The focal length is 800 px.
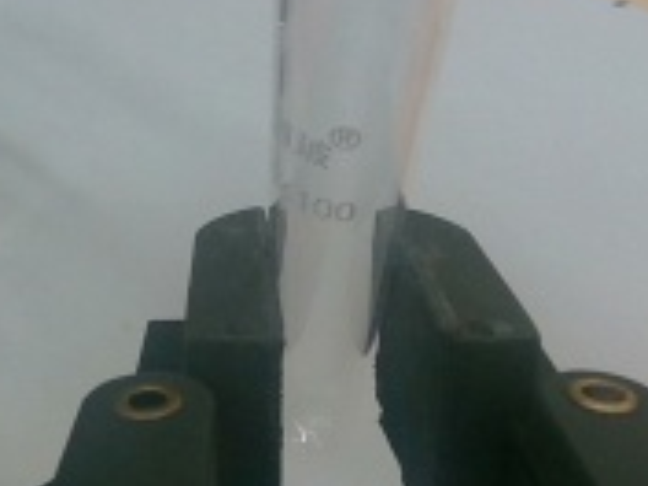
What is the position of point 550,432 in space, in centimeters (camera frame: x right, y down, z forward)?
(2.0, 1.7, 7.1)

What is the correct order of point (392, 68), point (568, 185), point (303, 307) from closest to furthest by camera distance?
point (392, 68) < point (303, 307) < point (568, 185)

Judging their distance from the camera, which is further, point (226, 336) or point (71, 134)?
point (71, 134)

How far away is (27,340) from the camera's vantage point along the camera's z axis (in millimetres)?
269

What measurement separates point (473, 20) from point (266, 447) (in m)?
0.350

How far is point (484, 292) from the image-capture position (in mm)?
85

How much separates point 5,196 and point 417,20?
28.3cm

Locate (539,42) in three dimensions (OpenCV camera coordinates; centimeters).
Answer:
(9.9, -9.2, 38.3)

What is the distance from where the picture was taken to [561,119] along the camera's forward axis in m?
0.346

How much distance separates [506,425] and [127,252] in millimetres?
237

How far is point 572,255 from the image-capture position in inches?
11.61

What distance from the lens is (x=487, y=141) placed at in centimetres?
33.7

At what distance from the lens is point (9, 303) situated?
0.919 ft

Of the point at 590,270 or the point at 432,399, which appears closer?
the point at 432,399

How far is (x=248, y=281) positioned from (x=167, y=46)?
319mm

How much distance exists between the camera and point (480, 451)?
0.260ft

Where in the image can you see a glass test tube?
(355, 123)

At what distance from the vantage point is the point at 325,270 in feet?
0.285
